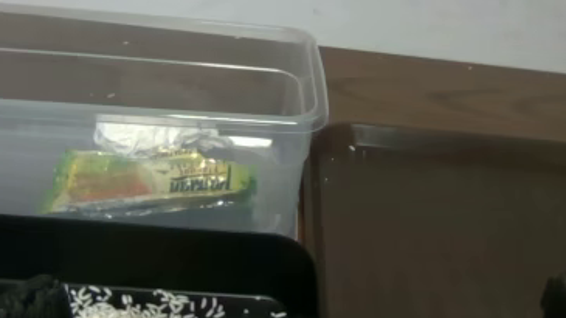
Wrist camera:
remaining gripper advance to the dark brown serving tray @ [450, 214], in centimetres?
23.3
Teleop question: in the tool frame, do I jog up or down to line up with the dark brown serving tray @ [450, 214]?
down
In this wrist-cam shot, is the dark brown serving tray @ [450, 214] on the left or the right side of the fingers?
right
